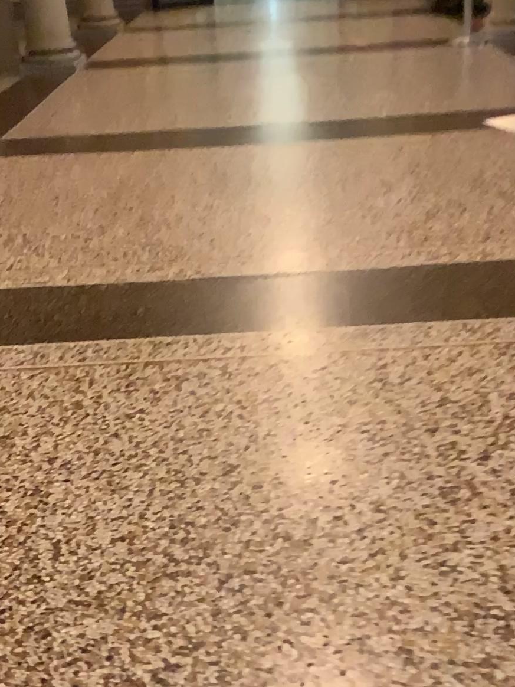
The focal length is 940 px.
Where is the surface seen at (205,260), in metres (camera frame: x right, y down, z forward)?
(-0.20, -0.33, 3.70)

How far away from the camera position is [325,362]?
281 cm

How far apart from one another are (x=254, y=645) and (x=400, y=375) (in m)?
1.13

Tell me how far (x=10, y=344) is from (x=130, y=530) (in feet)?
3.92

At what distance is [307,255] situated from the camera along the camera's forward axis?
3657 mm

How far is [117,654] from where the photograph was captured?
177cm

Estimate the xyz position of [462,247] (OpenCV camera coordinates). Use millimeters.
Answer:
(795, -373, 3646)

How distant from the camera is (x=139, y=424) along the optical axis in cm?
255

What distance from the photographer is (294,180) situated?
4.58 m

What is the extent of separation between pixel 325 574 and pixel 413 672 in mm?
317

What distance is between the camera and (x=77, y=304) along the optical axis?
3376mm

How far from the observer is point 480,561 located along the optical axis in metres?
1.94

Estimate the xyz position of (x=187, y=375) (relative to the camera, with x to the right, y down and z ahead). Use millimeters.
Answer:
(-206, 96, 2795)

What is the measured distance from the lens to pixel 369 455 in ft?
7.63

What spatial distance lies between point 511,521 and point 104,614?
893 mm

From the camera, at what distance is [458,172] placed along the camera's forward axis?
453 cm
